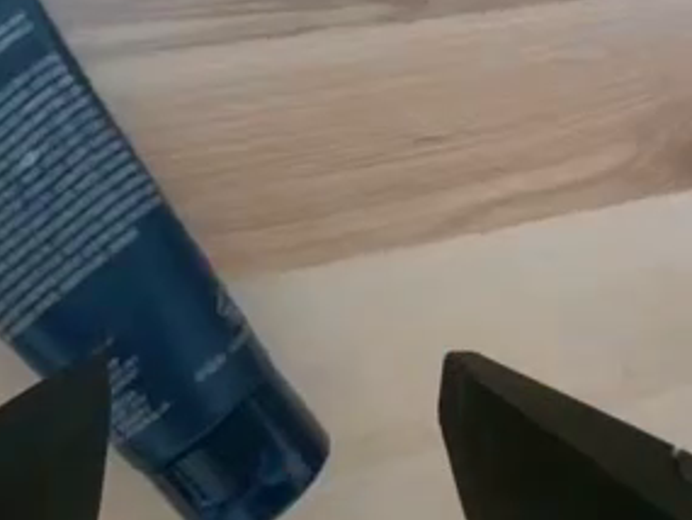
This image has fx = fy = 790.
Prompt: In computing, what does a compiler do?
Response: It translates source code written by a programmer into a lower-level form, such as machine code.

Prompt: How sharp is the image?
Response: Rather soft and blurry

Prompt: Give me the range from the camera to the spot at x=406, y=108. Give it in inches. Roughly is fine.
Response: 6

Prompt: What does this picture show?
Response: A dark blue tube with pale printed text lies on a light wooden surface, with two dark gripper fingers reaching in from the bottom corners.

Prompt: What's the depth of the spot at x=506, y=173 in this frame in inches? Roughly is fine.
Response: 7

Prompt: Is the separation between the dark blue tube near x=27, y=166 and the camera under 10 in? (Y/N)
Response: Y

